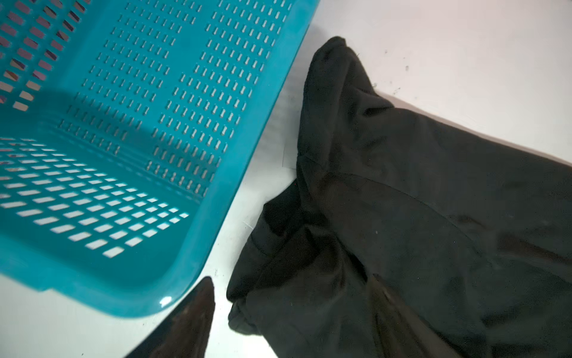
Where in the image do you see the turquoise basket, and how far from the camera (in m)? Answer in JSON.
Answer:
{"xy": [123, 123], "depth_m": 0.208}

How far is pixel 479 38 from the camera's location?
233mm

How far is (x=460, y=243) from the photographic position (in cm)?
20.0

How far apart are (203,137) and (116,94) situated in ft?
0.33

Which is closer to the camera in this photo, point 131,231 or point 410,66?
point 131,231

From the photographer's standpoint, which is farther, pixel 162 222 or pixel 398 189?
pixel 398 189

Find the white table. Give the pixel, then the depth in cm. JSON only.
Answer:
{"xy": [449, 46], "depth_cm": 23.1}

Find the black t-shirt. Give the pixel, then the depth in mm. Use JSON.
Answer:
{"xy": [433, 202], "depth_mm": 194}

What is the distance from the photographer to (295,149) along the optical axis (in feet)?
0.70

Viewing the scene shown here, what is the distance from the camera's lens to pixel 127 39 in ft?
0.71

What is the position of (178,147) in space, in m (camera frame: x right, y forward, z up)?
(-0.112, 0.207, 0.027)

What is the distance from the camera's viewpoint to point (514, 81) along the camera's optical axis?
0.749ft

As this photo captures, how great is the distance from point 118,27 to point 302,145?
0.778 feet

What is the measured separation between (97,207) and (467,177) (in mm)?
326

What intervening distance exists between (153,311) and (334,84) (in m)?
0.18

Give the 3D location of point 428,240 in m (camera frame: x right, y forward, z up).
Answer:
(0.141, 0.199, -0.060)

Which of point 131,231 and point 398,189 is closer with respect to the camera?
point 131,231

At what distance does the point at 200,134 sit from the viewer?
0.686 ft

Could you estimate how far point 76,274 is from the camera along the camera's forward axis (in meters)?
0.09

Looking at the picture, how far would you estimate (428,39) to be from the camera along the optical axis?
0.23 meters
